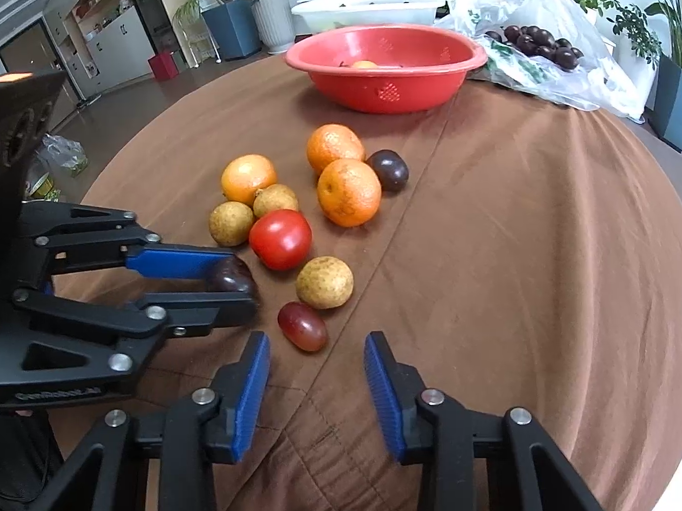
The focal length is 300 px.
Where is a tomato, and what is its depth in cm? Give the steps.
Position in the image: (279, 239)
Edges: (259, 257), (305, 220)
Apparent size = √((305 − 259)² + (257 − 220)²) = 59 px
Real size ≈ 3.1 cm
Distance from the camera = focal length × real size / apparent size = 300 × 3.1 / 59 = 15.8 cm
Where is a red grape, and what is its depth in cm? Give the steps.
Position in the image: (301, 324)
Edges: (283, 306), (323, 346)
Apparent size = √((323 − 283)² + (346 − 306)²) = 57 px
Real size ≈ 2.6 cm
Distance from the camera = focal length × real size / apparent size = 300 × 2.6 / 57 = 13.7 cm
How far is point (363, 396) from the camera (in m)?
0.120
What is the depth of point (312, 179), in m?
0.208
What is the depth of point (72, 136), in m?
2.394
